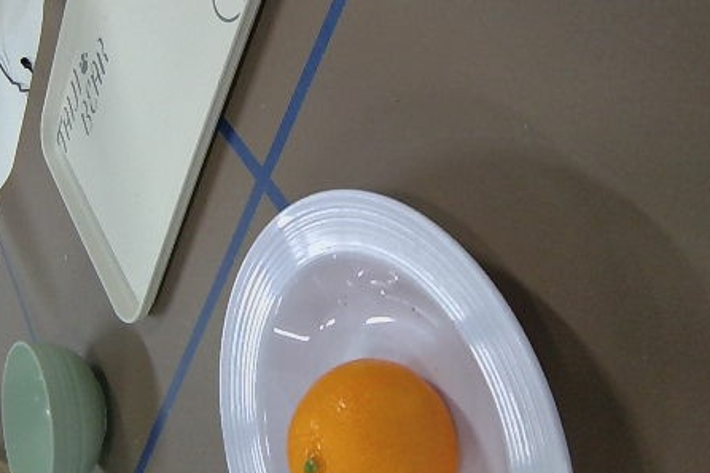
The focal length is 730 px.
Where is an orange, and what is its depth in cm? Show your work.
Pixel: (373, 448)
Opposite edges: (288, 447), (457, 447)
Size in pixels = 457 − 288 = 169 px
Actual size ≈ 7.1 cm
Depth = focal length × actual size ÷ size in pixels = 730 × 7.1 ÷ 169 = 30.7 cm
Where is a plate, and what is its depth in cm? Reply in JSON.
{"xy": [352, 276], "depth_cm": 33.7}
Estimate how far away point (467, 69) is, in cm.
31.6
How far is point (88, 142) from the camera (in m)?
0.638
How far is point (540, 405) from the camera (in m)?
0.242
